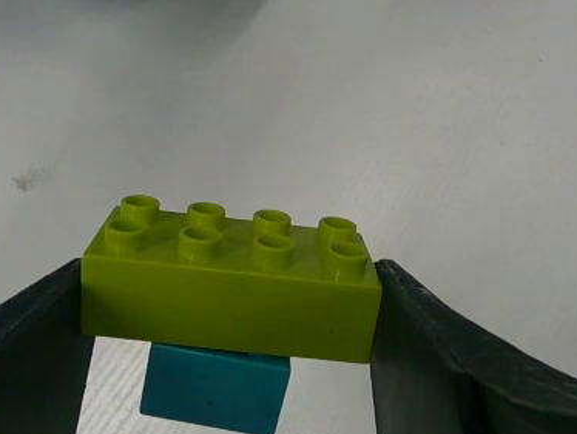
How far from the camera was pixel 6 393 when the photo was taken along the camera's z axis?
92 millimetres

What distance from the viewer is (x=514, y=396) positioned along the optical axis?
0.234ft

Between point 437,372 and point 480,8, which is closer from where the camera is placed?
point 437,372

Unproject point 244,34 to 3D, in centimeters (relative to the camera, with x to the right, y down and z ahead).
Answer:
(-2.7, -11.1, 36.4)

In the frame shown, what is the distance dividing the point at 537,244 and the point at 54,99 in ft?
0.951

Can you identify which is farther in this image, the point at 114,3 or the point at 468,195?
the point at 114,3

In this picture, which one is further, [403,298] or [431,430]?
[403,298]

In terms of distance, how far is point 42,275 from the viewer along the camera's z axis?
336 mm

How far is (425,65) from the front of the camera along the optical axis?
1.154ft

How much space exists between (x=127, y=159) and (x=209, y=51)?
8.2cm

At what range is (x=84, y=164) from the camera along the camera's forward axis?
350 mm

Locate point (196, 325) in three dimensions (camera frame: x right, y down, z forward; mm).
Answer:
(-20, 23, 127)

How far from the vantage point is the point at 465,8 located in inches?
14.12

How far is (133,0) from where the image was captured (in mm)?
374

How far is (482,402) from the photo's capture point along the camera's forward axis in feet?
0.232

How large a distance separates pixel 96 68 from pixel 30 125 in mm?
54

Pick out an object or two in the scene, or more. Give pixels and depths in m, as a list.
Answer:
- green eight-stud lego [222, 278]: 0.124 m
- small cyan-blue lego [213, 389]: 0.134 m

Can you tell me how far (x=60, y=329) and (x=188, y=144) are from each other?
24.0cm
